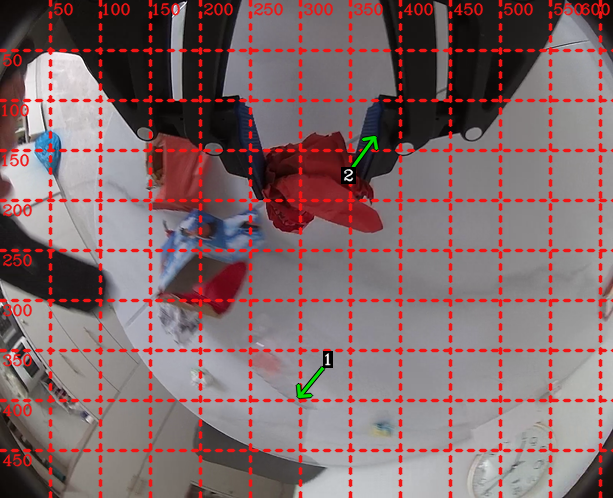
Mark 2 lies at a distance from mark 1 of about fourteen inches.
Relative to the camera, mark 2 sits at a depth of three inches.
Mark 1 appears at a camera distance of thirteen inches.
